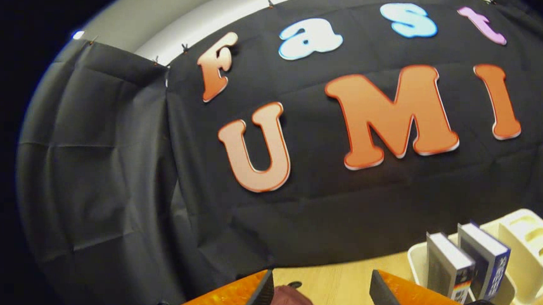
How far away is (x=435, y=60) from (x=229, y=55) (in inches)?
31.85

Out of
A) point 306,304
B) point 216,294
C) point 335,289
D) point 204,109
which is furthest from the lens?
point 204,109

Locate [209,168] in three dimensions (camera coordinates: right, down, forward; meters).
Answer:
(-0.280, 0.070, 0.881)

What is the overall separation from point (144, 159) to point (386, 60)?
41.59 inches

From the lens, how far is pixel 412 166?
50.7 cm

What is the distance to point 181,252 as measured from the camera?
0.72 m

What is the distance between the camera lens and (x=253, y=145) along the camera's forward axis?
0.77 metres

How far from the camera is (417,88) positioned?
47.6 centimetres

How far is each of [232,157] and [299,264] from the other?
0.57 meters

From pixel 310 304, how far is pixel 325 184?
0.43 m

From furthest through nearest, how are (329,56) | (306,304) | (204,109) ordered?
1. (204,109)
2. (329,56)
3. (306,304)

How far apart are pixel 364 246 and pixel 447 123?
569 millimetres

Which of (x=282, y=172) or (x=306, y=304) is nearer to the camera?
(x=306, y=304)

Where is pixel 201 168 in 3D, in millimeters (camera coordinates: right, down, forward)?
(-327, 73, 898)

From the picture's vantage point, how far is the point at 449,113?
425mm

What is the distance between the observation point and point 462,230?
0.22 m

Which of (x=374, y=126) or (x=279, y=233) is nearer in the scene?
(x=374, y=126)

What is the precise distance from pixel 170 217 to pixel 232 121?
539mm

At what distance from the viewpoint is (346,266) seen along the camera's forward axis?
0.62 metres

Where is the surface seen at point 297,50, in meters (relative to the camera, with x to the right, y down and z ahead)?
(0.072, -0.437, 0.673)

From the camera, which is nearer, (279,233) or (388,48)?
(388,48)

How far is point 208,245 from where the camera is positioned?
807 mm

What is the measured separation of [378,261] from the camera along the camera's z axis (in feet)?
1.88
